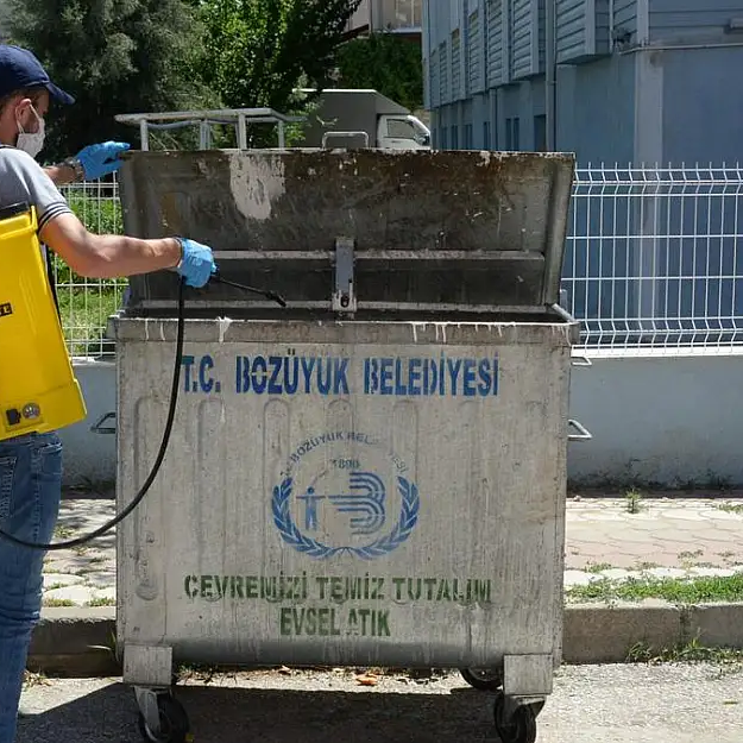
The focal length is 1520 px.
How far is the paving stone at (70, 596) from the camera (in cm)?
616.0
